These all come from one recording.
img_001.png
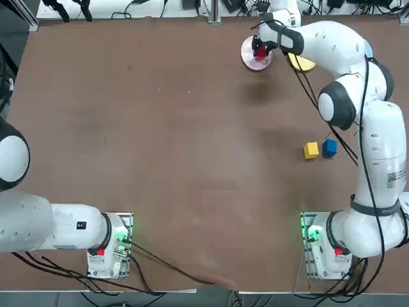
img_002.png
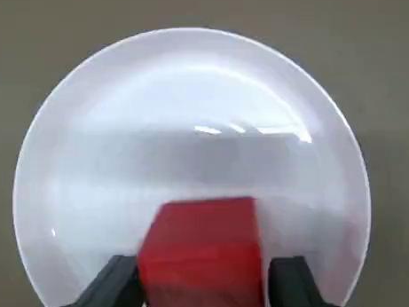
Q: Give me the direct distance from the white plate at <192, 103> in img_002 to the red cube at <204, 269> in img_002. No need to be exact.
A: 4 inches
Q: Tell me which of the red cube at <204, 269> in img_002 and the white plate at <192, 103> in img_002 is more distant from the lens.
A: the white plate
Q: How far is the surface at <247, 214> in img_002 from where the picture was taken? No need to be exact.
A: 6 inches
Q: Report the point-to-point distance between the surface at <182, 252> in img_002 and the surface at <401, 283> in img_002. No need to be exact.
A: 5 inches
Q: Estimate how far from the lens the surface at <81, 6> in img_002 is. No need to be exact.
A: 8 inches
